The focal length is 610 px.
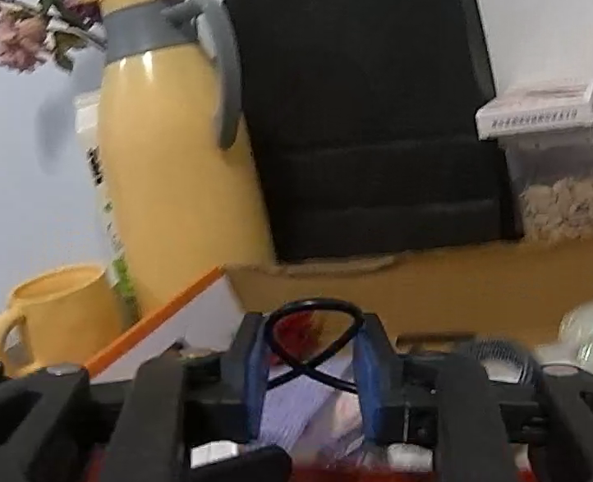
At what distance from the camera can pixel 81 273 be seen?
0.553 m

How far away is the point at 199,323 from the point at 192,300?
0.017 meters

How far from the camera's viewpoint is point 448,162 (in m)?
0.549

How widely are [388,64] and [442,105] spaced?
65mm

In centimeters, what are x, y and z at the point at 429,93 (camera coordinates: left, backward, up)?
(-12.2, -53.6, 13.3)

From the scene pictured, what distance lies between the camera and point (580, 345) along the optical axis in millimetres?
290

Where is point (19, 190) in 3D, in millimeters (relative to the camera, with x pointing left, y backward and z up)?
(488, -998, 80)

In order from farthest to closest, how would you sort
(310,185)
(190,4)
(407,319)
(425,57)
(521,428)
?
(310,185) → (425,57) → (190,4) → (407,319) → (521,428)

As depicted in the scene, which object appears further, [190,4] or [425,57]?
[425,57]

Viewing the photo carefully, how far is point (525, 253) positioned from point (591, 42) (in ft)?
1.013

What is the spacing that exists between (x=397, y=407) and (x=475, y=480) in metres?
0.034

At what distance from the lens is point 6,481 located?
59mm

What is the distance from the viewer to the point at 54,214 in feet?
3.193

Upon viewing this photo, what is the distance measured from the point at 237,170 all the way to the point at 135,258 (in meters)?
0.123

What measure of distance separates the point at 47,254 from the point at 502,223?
0.785 m

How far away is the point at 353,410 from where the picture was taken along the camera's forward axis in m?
0.307

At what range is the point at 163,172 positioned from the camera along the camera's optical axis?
50.5 centimetres

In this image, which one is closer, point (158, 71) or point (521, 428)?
point (521, 428)

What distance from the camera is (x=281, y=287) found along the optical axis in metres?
0.470

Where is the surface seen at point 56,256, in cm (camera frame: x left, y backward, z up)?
(41.6, -100.6, -3.3)

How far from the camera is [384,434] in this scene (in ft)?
0.328

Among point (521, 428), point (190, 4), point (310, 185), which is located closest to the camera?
point (521, 428)

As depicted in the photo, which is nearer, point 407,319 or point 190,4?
point 407,319
